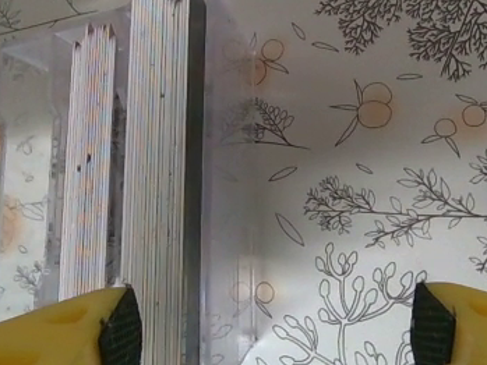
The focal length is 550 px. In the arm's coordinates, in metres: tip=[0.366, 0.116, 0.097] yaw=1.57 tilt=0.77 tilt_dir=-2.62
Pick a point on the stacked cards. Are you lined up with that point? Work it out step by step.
Stacked cards: at (134, 188)
Spot straight below the gripper: (393, 268)
Offset right in the image ≈ -0.036 m
Offset up in the image ≈ 0.022 m
Image right, in the arm's axes = (cos(yaw), sin(yaw)) = (cos(1.57), sin(1.57)) = (0.001, 1.000)
Image up, in the arm's axes = (-sin(yaw), cos(yaw)) = (-1.000, 0.001)
Move = offset right × image right + offset up × image up = -0.036 × (0.001, 1.000) + 0.022 × (-1.000, 0.001) = (-0.022, -0.036) m
New position = tip + move = (0.366, 0.116) + (-0.022, -0.036) = (0.344, 0.080) m
Length of the move = √((-0.022)² + (-0.036)²) = 0.042 m
Lined up (within 0.02 m)? 0.042 ≥ 0.02, so no
